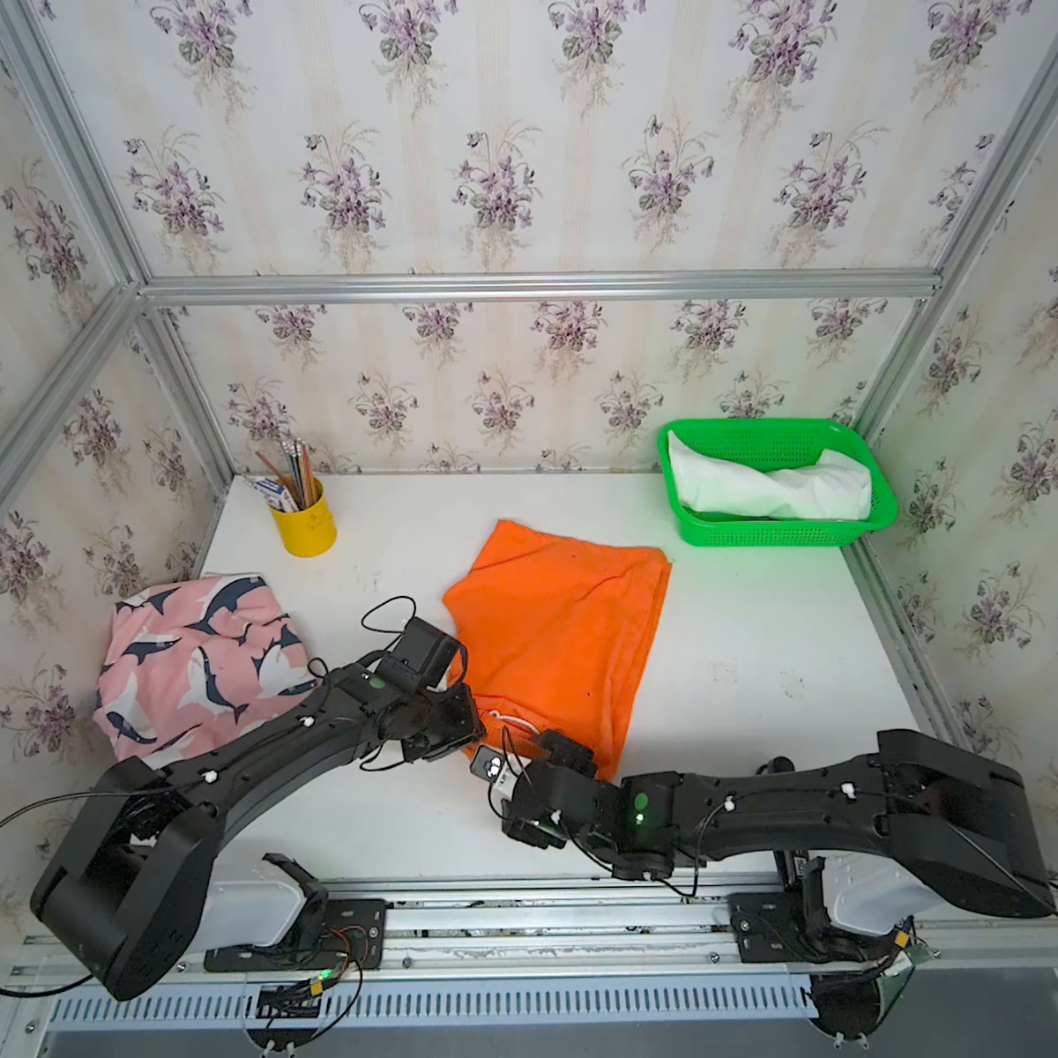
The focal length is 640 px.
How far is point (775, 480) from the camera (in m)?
1.100
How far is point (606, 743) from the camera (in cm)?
86.7
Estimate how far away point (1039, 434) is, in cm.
83.8
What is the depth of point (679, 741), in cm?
90.4
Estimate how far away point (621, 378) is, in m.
1.134
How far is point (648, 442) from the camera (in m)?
1.212
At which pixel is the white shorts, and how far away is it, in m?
(831, 484), 1.097 m
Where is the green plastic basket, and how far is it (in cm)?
(768, 448), 122.8 cm
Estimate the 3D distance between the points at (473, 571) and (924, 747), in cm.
71.8
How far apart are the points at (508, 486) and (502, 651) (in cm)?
37.7
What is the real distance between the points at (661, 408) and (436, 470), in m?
0.444
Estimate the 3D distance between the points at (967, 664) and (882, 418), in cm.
44.3
